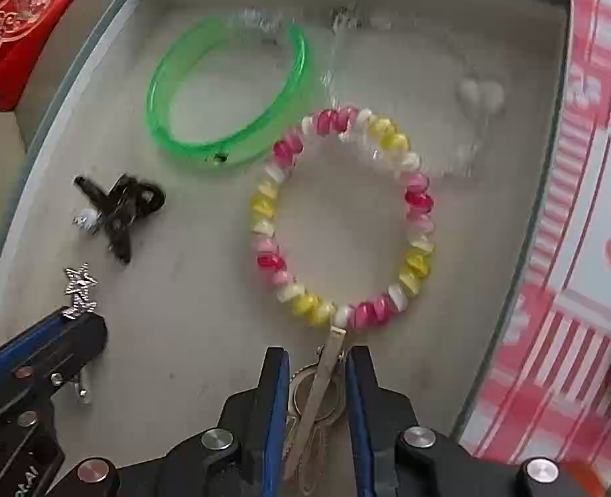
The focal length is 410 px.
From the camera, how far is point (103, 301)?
0.168 m

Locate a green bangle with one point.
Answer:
[229,98]

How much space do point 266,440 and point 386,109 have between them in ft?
0.378

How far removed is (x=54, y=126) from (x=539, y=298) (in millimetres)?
223

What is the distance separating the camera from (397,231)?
0.427ft

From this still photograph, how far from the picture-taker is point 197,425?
14.2 cm

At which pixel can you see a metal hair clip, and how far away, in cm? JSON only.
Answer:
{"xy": [319, 397], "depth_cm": 12.0}

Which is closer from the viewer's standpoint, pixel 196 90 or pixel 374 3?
pixel 374 3

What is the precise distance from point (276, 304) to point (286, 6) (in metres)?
0.131

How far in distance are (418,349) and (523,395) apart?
0.129ft

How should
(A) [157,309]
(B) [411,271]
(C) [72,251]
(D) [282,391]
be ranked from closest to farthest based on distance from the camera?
(D) [282,391] < (B) [411,271] < (A) [157,309] < (C) [72,251]

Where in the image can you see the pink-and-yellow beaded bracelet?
[345, 217]

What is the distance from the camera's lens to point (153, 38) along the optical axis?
194 mm

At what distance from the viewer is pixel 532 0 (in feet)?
0.340

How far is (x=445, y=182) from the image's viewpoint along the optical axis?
0.128 m

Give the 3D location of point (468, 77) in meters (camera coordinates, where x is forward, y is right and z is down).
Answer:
(0.132, 0.059, -0.063)

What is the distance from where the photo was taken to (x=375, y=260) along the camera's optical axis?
0.131m

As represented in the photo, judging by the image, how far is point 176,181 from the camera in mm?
165

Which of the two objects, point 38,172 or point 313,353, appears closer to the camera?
point 313,353

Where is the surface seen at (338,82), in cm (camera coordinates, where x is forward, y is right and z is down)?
(14.8, 1.2, -6.4)
